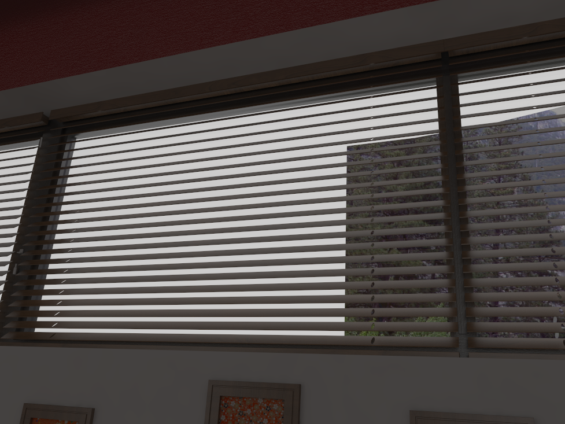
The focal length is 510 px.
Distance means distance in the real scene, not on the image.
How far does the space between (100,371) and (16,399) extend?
9.6 inches

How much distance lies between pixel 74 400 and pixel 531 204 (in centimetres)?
120

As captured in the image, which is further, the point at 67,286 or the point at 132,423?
the point at 67,286

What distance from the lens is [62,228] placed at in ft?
6.01

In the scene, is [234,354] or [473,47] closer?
[234,354]

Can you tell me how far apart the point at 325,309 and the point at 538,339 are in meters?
0.50

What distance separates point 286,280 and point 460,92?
2.41 ft

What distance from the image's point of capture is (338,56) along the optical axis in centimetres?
156

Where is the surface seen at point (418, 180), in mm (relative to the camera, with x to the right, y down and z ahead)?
(362, -84, 1364)

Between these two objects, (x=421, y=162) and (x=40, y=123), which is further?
(x=40, y=123)

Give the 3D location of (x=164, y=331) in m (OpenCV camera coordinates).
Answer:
(-0.36, 0.36, 1.54)

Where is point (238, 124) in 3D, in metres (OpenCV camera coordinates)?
(-0.15, -0.29, 1.72)

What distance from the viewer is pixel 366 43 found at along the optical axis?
1499 mm

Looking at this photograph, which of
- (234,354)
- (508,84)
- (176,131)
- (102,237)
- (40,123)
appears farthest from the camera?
(40,123)

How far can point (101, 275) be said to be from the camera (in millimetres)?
1697

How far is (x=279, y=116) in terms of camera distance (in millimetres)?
1671

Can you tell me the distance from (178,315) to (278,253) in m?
0.34

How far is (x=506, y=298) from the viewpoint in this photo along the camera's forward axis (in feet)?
3.89

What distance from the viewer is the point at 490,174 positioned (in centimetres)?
130

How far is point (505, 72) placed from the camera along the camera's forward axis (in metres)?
1.45

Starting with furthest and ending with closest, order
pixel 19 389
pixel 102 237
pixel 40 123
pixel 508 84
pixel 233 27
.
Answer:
pixel 40 123 > pixel 102 237 > pixel 233 27 > pixel 508 84 > pixel 19 389

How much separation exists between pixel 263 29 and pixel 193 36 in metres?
0.24

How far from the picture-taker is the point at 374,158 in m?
1.50
